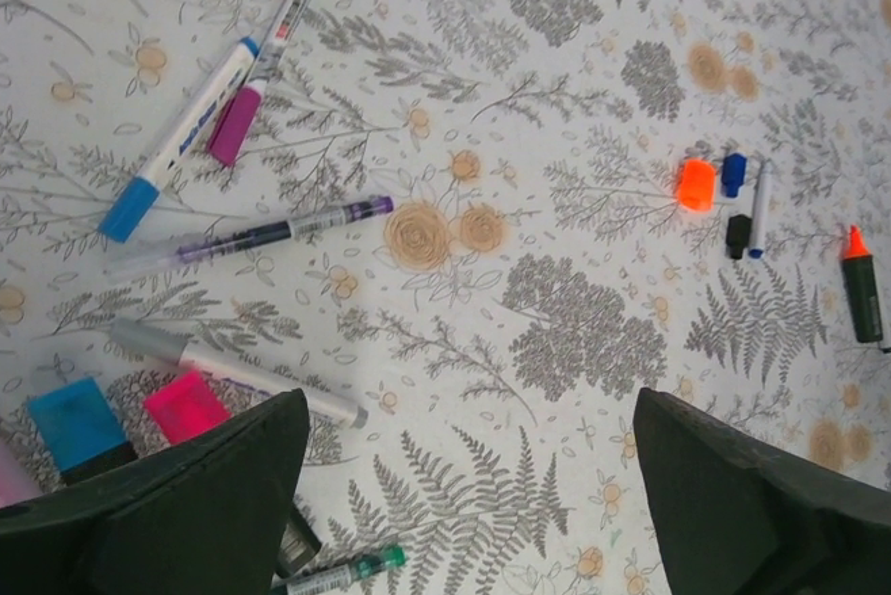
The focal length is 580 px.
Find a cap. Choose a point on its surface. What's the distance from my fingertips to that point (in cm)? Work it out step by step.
Where the fingertips would meet: at (469, 405), depth ≈ 14.9 cm
Cap: at (138, 197), depth ≈ 26.4 cm
Ahead = object depth - fingertip depth = 26.4 - 14.9 = 11.5 cm
Right of the fingertips ≈ -15.3 cm
Down from the fingertips ≈ -8.0 cm
Distance = √(ahead² + right² + down²) = √(11.5² + (-15.3)² + (-8.0)²) = 20.7 cm
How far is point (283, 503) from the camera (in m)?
0.132
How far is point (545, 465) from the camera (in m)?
0.349
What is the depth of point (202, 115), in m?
0.280
